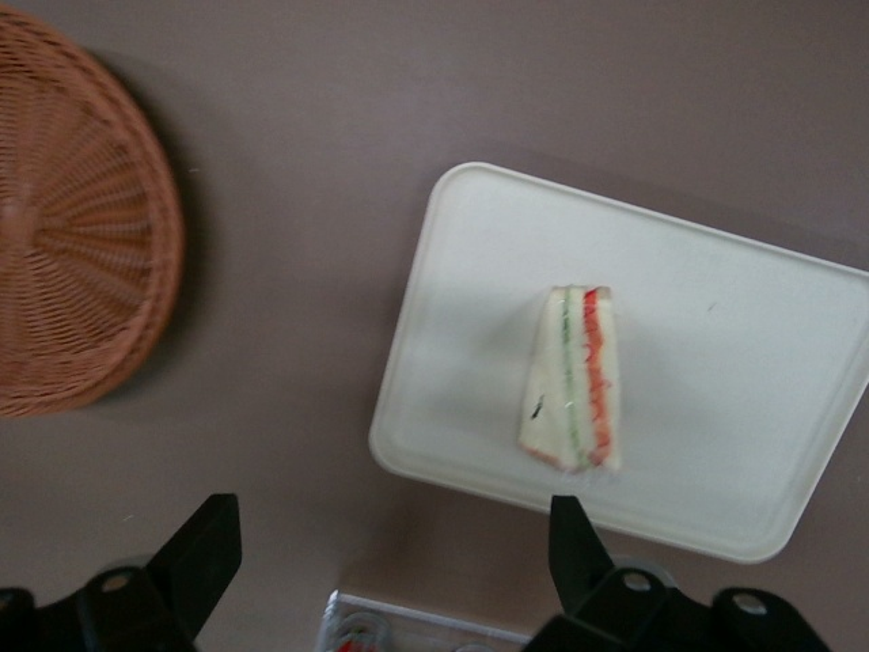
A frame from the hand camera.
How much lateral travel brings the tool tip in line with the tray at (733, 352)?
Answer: Looks like 25.5 centimetres to the right.
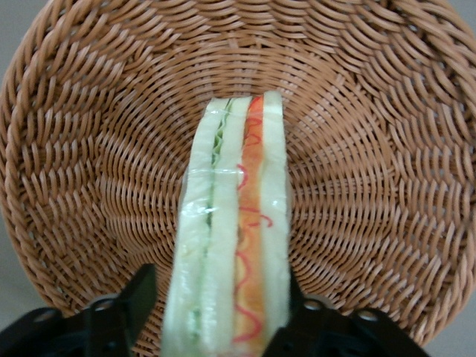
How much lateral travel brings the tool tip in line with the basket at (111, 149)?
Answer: Looks like 8.0 centimetres to the left.
